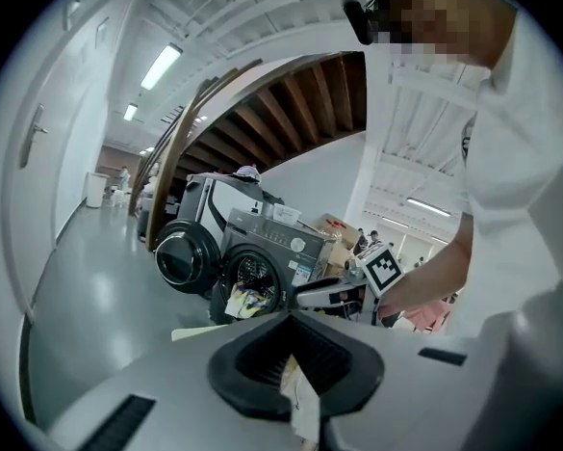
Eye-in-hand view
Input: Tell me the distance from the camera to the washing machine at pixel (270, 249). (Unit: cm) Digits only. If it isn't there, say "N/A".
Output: 70.2
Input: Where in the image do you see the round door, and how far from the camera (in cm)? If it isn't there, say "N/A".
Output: (181, 260), 73.4 cm
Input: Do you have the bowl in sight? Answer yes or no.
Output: no
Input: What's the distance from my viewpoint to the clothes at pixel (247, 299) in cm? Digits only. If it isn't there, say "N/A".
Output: 76.7
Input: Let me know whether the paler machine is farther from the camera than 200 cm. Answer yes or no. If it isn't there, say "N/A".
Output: no
